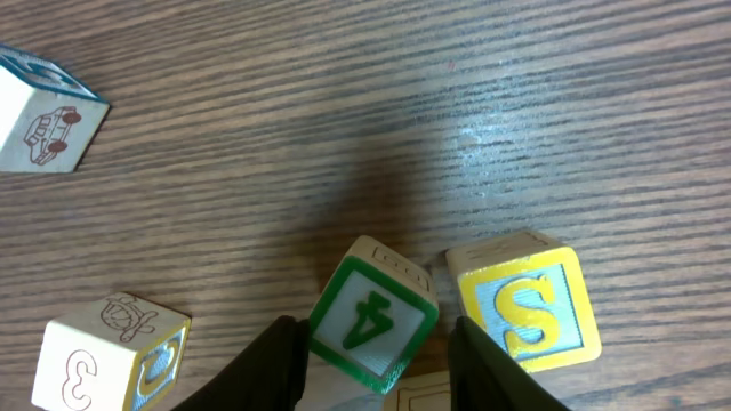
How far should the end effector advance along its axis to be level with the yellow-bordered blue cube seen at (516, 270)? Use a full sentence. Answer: Only counting the approach direction, the yellow-bordered blue cube seen at (516, 270) is forward of the fingertip plane by 0.6 cm.
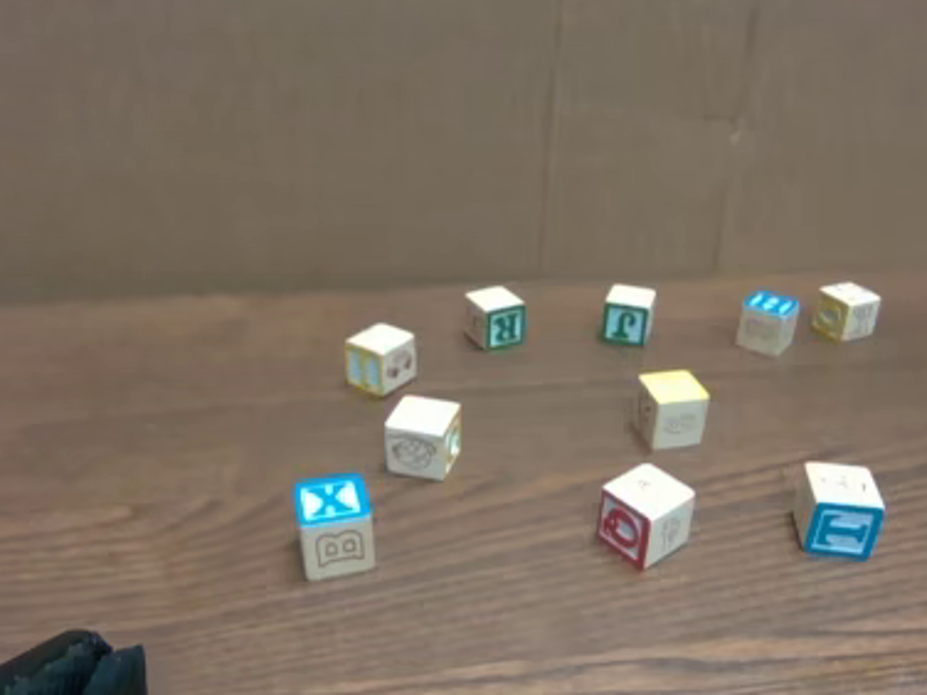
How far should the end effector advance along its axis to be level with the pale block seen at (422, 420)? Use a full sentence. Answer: Only counting the approach direction, the pale block seen at (422, 420) is forward of the fingertip plane by 27.9 cm.
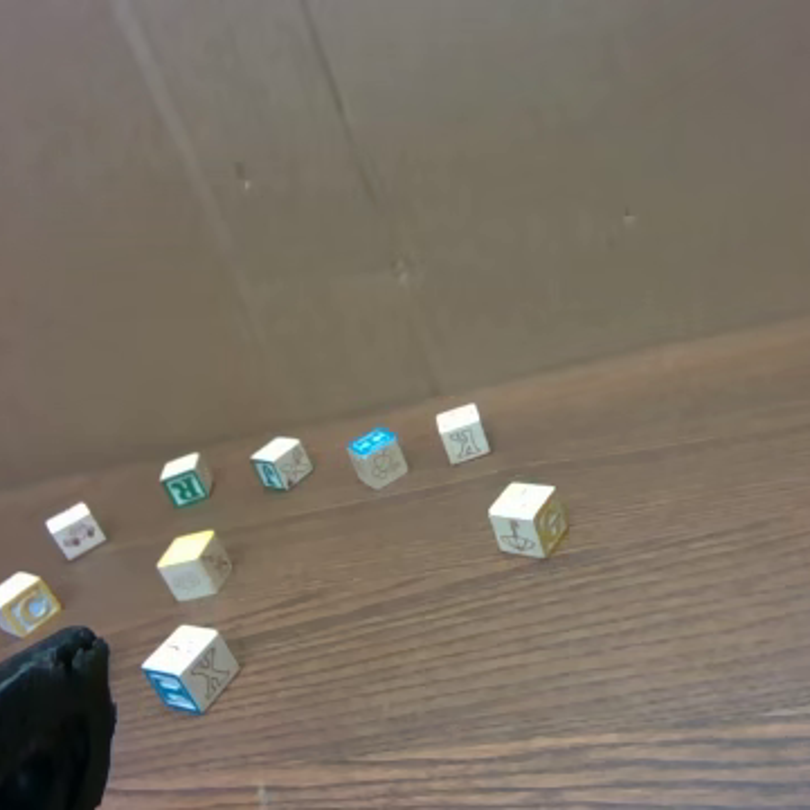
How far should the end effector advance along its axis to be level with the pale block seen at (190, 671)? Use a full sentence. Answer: Only counting the approach direction, the pale block seen at (190, 671) is forward of the fingertip plane by 20.7 cm.
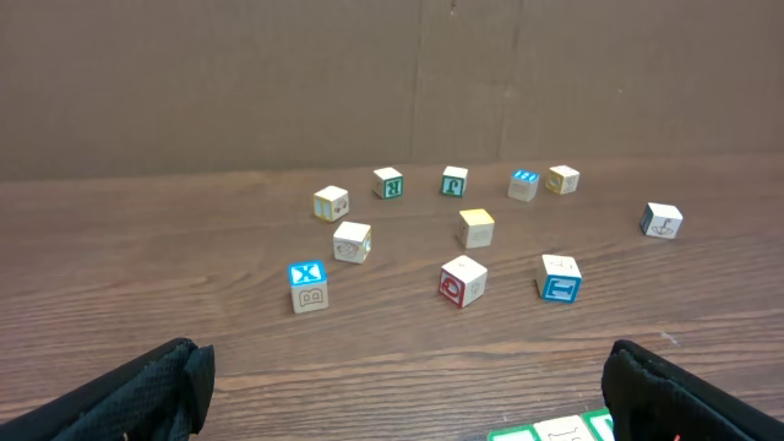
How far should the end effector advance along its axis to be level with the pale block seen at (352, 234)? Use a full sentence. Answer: Only counting the approach direction, the pale block seen at (352, 234) is forward of the fingertip plane by 27.8 cm.
